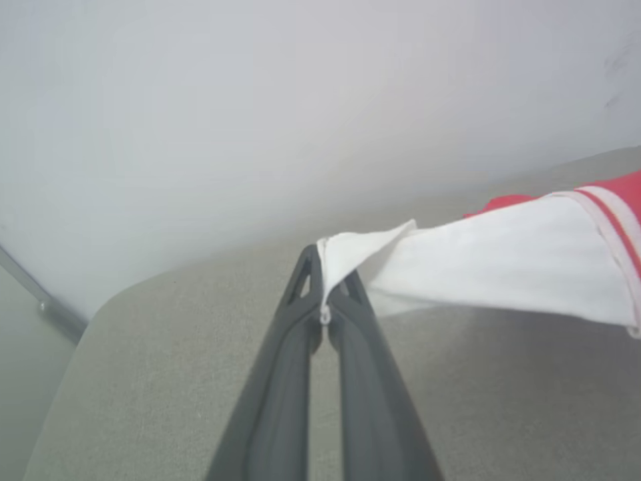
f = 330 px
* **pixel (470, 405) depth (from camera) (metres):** 0.290
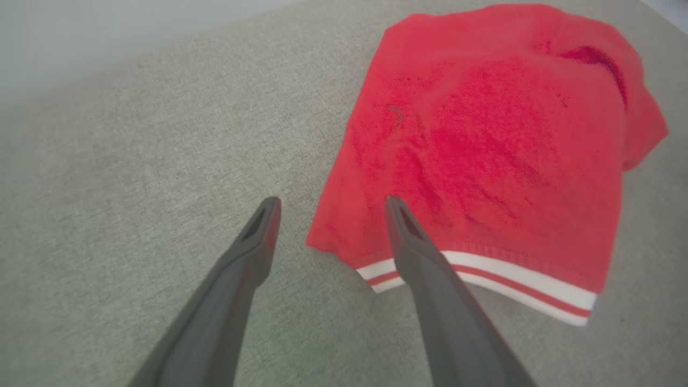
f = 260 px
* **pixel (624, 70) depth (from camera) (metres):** 0.139
